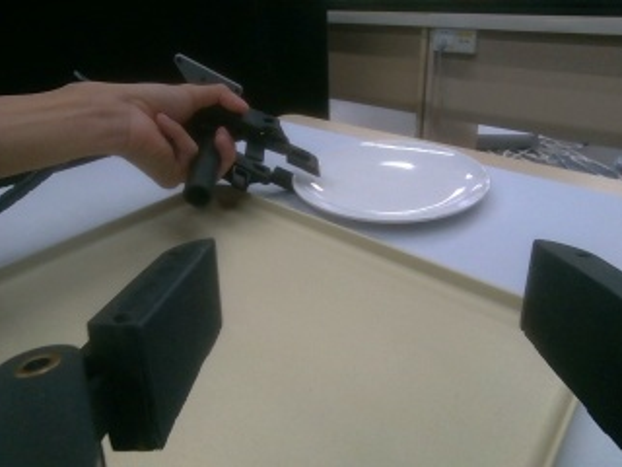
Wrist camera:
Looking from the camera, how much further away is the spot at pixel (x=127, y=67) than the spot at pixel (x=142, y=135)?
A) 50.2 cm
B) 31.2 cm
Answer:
B
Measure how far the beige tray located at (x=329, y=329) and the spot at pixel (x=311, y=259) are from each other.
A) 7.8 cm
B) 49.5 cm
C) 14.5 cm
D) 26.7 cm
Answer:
A
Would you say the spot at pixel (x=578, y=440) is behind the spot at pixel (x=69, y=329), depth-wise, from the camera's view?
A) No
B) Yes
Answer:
A
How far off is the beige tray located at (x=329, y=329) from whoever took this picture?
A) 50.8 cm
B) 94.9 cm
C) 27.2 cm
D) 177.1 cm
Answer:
C
